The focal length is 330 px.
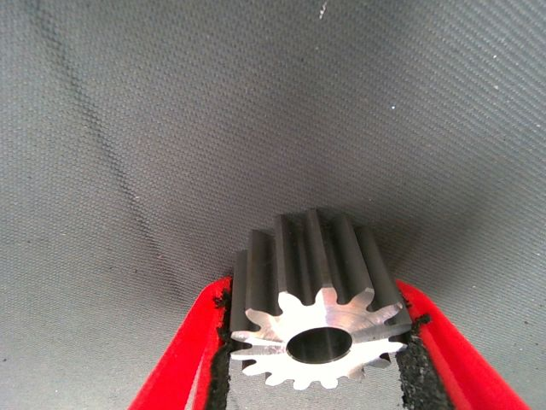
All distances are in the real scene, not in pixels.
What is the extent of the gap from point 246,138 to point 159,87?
0.063ft

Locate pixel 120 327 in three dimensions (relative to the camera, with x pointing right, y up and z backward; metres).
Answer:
(-0.051, -0.038, -0.105)

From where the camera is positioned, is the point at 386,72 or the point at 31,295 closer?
the point at 386,72

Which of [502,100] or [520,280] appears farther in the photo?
[520,280]

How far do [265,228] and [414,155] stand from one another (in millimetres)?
39

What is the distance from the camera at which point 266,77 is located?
0.06 m

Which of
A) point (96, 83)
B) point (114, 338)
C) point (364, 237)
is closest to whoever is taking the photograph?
point (96, 83)

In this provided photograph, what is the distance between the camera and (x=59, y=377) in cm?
12.2

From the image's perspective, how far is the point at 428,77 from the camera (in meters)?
0.06

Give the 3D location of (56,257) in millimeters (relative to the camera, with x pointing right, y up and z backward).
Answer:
(-58, -13, -86)

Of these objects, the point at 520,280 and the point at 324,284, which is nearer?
the point at 324,284

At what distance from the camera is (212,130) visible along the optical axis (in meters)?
0.07

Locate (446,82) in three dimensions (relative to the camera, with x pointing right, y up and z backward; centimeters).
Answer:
(3.3, 2.5, -6.5)

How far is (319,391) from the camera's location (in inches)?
5.46

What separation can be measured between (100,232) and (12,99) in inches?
1.31

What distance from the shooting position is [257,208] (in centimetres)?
8.0

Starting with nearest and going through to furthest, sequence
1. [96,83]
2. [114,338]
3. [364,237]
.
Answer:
1. [96,83]
2. [364,237]
3. [114,338]

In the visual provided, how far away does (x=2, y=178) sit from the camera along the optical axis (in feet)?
0.23

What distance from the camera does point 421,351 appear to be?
70 mm

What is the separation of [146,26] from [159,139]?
2.1 centimetres

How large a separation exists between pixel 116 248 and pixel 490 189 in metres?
0.10

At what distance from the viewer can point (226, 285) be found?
0.284ft

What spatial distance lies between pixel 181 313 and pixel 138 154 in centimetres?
5.5
